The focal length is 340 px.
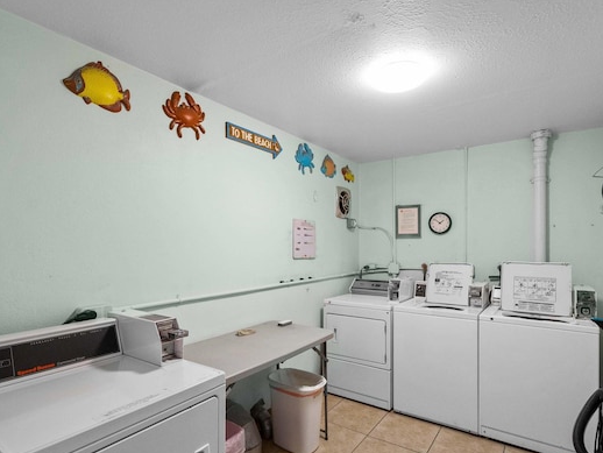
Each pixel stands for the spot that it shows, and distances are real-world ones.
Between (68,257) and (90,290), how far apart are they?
20 cm

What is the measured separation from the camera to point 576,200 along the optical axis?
9.50 feet

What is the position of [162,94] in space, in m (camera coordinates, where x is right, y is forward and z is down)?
(-0.85, 2.09, -0.80)

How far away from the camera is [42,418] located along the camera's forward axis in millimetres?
1067

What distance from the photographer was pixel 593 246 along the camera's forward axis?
2.83 meters

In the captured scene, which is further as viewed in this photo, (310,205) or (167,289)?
(310,205)

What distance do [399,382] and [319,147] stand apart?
2.36m

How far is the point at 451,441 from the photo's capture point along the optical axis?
2.48m

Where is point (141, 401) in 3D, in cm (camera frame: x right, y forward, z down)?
(-56, 117, 61)

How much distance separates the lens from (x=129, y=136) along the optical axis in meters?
1.93

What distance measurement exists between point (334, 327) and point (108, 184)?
227cm

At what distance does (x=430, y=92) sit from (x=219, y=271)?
1878 millimetres

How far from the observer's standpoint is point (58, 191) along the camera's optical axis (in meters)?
1.64

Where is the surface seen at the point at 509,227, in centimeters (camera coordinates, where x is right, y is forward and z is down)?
(199, 320, 1)

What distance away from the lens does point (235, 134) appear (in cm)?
253

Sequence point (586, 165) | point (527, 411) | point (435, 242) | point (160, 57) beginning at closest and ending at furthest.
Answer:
point (160, 57) → point (527, 411) → point (586, 165) → point (435, 242)

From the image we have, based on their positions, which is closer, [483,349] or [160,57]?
[160,57]

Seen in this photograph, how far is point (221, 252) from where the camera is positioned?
95.2 inches

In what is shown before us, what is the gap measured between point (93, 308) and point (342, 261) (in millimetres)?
2563

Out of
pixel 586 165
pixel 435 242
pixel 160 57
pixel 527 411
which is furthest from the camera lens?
pixel 435 242

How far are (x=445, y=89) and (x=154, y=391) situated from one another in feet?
7.56

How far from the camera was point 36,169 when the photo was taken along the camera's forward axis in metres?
1.58

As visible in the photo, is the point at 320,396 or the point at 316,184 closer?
the point at 320,396
